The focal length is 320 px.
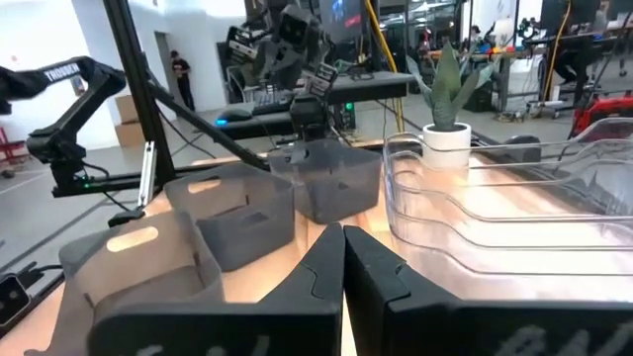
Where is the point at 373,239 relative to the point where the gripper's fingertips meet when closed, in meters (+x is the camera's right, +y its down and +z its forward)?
(0.006, -0.001, -0.018)

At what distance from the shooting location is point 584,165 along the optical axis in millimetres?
489

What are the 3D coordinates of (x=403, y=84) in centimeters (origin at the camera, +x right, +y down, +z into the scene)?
(28.2, -30.9, 103.8)

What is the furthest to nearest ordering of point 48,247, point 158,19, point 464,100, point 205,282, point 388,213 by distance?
point 158,19
point 48,247
point 464,100
point 388,213
point 205,282

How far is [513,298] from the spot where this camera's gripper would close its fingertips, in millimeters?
293

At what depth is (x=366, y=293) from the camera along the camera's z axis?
0.074 meters

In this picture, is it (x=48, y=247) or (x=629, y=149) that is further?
(x=48, y=247)

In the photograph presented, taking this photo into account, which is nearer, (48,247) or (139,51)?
(139,51)

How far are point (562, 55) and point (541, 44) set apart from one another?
26.8cm

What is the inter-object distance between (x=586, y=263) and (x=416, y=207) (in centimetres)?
22.1

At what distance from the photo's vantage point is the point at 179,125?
30.41 inches

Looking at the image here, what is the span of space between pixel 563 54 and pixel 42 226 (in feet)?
17.493

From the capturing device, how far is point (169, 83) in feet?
16.384

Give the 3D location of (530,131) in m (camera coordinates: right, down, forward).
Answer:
(2.177, -0.494, 3.219)

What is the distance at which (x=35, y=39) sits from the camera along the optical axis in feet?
13.053

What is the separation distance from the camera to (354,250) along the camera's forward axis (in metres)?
0.083

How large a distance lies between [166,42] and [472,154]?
209.81 inches

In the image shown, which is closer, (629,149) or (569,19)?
(629,149)

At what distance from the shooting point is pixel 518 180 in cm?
56.1

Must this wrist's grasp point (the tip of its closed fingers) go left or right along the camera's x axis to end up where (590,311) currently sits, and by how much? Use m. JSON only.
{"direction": "right", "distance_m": 0.020}

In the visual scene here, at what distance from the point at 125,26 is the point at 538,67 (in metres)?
4.249

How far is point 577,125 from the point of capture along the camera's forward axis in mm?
2863

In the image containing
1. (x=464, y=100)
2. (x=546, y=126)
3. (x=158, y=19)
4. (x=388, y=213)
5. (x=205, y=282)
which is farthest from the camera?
(x=158, y=19)

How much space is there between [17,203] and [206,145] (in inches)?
138.99

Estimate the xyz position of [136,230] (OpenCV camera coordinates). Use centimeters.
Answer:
(-22.1, 6.3, 39.2)

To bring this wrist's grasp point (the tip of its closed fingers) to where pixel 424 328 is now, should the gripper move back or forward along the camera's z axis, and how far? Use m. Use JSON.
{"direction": "back", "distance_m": 0.062}

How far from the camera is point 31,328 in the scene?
351 millimetres
